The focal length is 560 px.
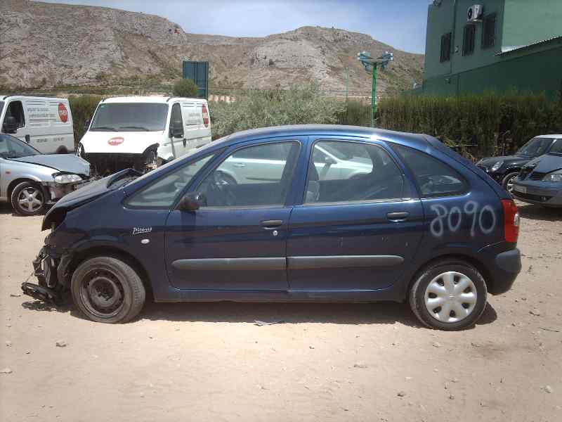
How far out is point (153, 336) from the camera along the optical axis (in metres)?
4.58

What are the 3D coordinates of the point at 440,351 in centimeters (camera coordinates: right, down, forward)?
(124, 109, 432)

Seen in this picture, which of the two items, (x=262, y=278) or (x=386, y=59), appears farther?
(x=386, y=59)

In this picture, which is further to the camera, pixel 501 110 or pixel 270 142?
pixel 501 110

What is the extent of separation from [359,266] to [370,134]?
112 centimetres

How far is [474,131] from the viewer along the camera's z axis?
18.4 meters

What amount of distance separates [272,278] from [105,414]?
1.71 m

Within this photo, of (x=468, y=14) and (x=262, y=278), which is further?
(x=468, y=14)

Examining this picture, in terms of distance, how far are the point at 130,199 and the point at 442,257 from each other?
8.76ft

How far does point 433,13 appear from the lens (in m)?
33.6

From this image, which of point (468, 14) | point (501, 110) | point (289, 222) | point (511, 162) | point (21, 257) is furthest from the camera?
point (468, 14)

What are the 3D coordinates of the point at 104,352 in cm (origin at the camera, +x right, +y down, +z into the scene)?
(-136, 109, 427)

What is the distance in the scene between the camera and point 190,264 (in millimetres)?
4617

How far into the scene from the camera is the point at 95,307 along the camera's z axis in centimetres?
481

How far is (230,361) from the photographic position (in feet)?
13.6

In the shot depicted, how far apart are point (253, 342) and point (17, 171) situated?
23.9 feet

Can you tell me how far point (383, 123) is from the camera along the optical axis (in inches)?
800

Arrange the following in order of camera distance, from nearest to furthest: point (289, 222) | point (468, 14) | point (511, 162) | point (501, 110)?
1. point (289, 222)
2. point (511, 162)
3. point (501, 110)
4. point (468, 14)

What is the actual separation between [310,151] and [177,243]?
1.35 m

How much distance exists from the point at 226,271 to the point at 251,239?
1.14 ft

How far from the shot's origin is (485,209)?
4.55 metres

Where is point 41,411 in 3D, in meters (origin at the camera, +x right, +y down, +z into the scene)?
(-1.49, 1.25, 3.47)

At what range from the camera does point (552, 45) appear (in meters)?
20.4
